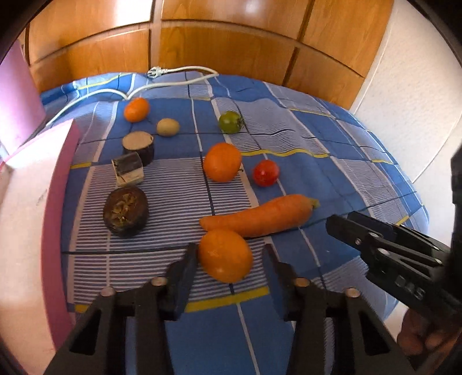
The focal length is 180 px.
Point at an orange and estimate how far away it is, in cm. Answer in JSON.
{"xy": [225, 254], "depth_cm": 10.7}
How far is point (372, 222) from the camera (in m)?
0.13
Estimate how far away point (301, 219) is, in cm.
14.8
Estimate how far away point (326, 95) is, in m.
0.51
